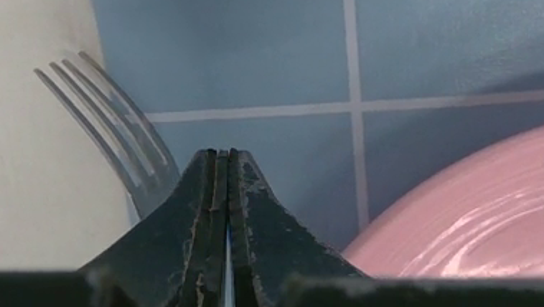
> Tell me how far into the scene the surface at (125,121) sits, measured from the camera. No need to be exact.
The depth is 19 centimetres.
> Tell me how far into the scene the surface at (507,174) sits, measured from the camera. No need to be exact.
The depth is 15 centimetres.
> Tell me how far into the scene the surface at (33,116) sits, measured from the camera. No need to be exact.
The depth is 19 centimetres.
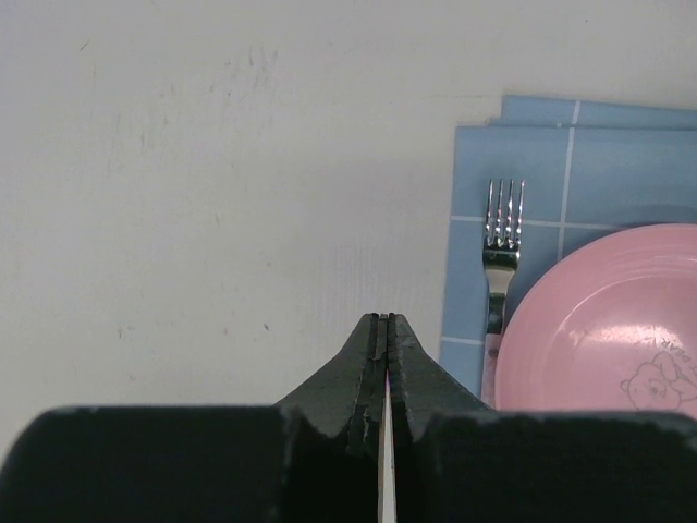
> Tell me how far into the scene the surface at (597,154) sits, measured from the camera. No need to be exact.
The depth is 29 centimetres.
> Tell me how far into the scene the surface at (433,410) sits, measured from the camera. No need to be exact.
The depth is 7 centimetres.
> Tell me how far into the scene the surface at (308,304) sits, measured from the camera. No need to be exact.
The depth is 35 centimetres.
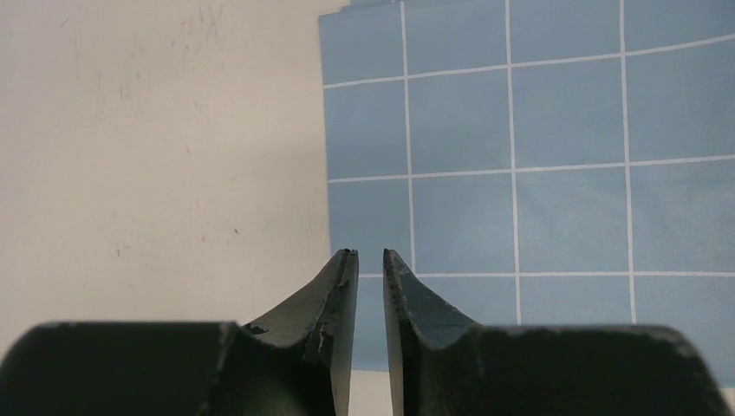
> Tell me how far into the scene the surface at (354,84) sits, measured from the camera. No need to be exact.
The depth is 32 centimetres.
> Tell me how far into the scene the surface at (191,51) sits, measured from the camera. No need to be exact.
The depth is 36 centimetres.
> Tell me how far into the scene the surface at (277,98) sits, measured from the camera. No need to be exact.
The depth is 34 centimetres.
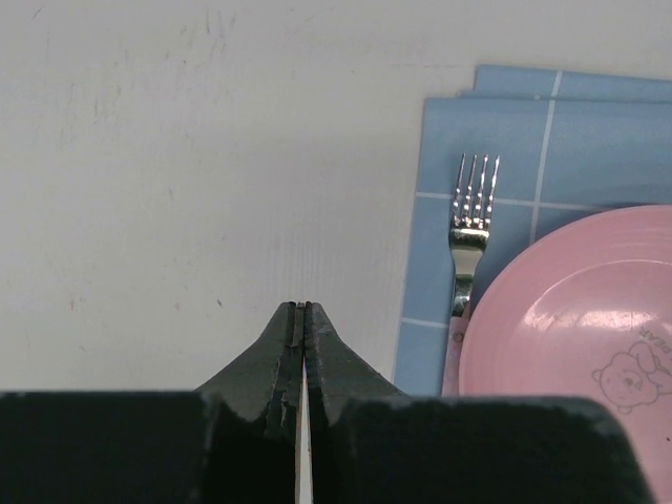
> Tell me how far into the scene the surface at (96,75) sits, measured from the camera. No need to be exact.
The depth is 35 centimetres.
> Tell me how far into the scene the surface at (339,354) sits, measured from the camera. No need to be exact.
The depth is 10 centimetres.
> Tell me how far into the scene the surface at (263,27) sits, measured from the camera. No need to be exact.
The depth is 32 centimetres.
